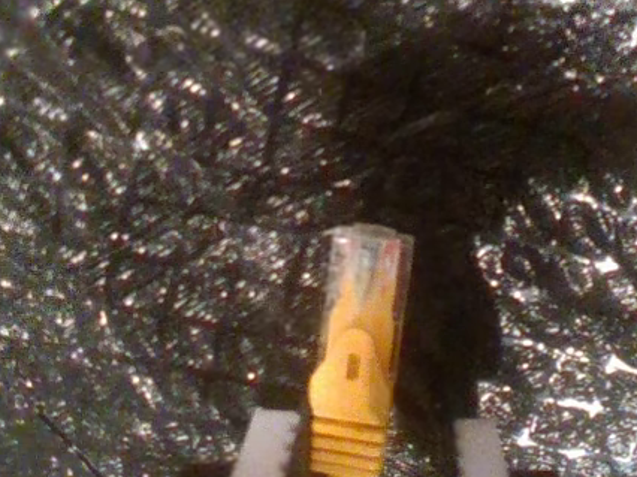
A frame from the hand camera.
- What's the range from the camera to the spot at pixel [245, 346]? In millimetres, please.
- About 141 millimetres.
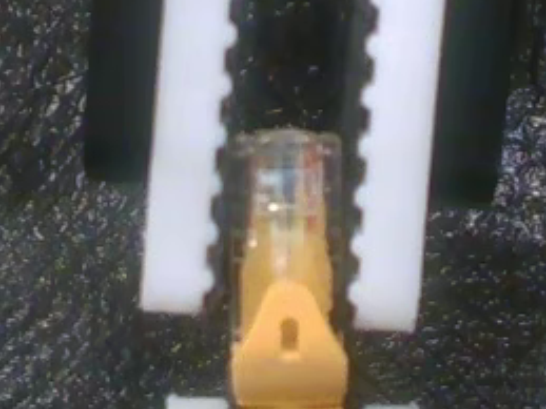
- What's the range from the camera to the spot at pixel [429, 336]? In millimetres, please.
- About 369 millimetres.
